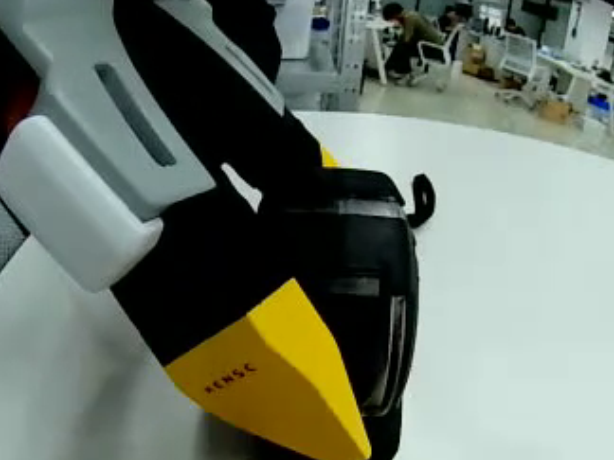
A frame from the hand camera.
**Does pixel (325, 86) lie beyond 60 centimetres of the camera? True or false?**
True.

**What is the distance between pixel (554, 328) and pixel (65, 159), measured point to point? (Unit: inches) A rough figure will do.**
About 9 inches apart.

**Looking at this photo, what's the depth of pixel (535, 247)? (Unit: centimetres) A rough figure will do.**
It's roughly 25 centimetres from the lens.

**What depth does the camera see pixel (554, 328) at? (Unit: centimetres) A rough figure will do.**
The depth is 18 centimetres.

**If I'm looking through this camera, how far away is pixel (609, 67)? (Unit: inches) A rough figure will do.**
Its depth is about 155 inches.

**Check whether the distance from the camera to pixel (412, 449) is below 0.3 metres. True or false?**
True.

